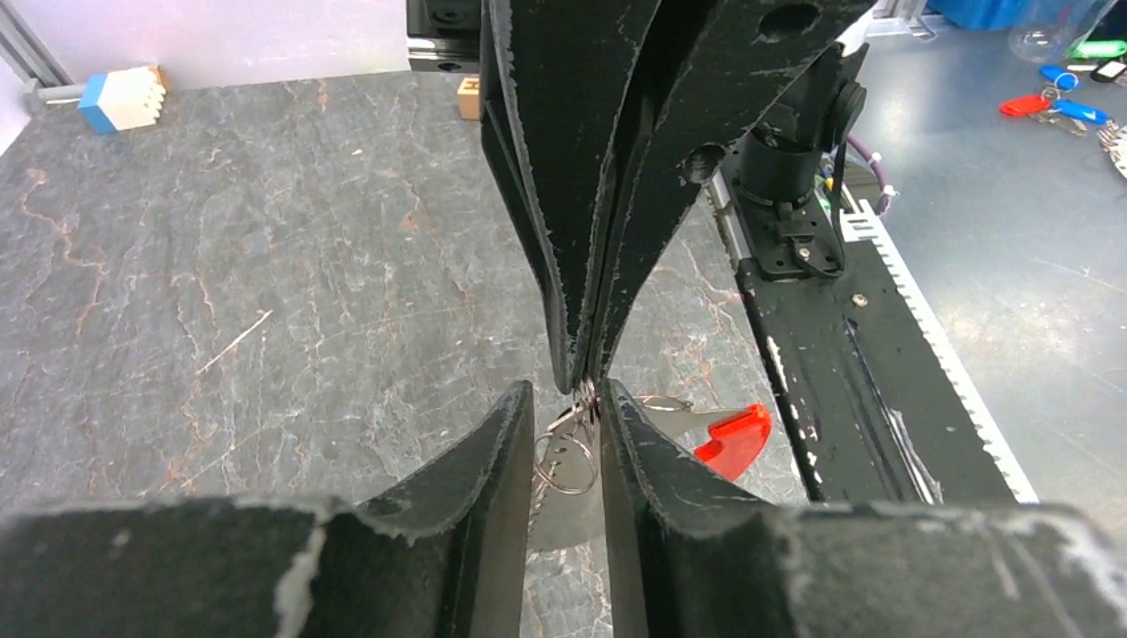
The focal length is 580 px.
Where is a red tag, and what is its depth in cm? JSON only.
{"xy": [1026, 105], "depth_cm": 56.8}
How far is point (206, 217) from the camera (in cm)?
52.1
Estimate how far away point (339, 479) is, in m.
0.368
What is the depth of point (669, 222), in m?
0.117
